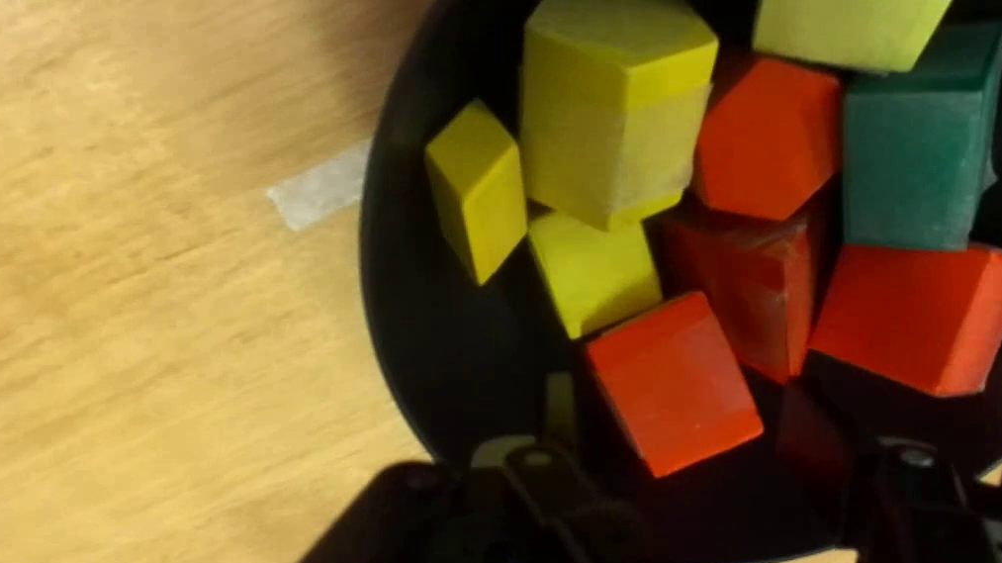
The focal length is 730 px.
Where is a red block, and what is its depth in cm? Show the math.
Pixel: (678, 386)
Edge pixels: (640, 314), (708, 458)
Apparent span = √((708 - 640)² + (458 - 314)²) = 159 px
True span ≈ 4.3 cm
Depth = focal length · true span / apparent span = 730 · 4.3 / 159 = 19.7 cm
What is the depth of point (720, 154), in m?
0.165
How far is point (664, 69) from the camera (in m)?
0.135
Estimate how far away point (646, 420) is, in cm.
18.6
